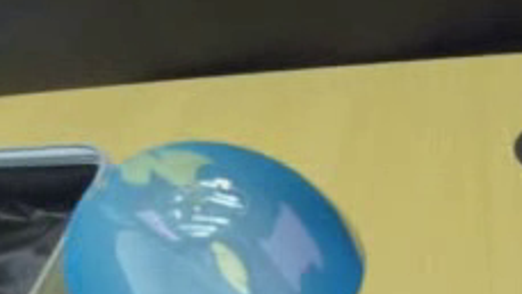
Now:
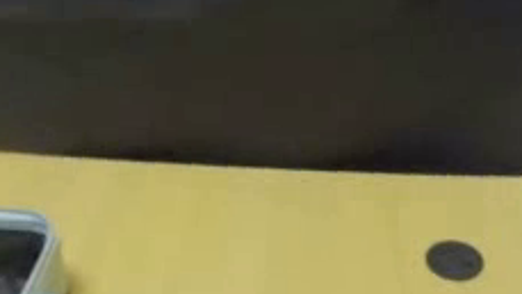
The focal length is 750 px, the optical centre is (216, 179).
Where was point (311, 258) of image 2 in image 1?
[393, 156]
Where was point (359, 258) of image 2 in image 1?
[442, 155]
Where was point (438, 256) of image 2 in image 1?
out of view
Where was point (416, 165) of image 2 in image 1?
[504, 43]
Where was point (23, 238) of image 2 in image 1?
[80, 171]
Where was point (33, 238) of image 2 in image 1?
[87, 170]
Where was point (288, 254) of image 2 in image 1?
[369, 153]
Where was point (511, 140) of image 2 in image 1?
out of view
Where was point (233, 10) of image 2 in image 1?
out of view
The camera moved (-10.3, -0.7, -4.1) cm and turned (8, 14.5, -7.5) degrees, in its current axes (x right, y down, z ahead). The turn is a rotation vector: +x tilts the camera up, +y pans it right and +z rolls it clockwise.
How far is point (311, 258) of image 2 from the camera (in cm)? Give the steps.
Same point in image 1: (393, 156)
Lens distortion: too large to triangulate
Depth: about 69.4 cm
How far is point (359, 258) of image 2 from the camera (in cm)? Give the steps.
Same point in image 1: (442, 155)
Lens distortion: too large to triangulate
Depth: about 69.2 cm
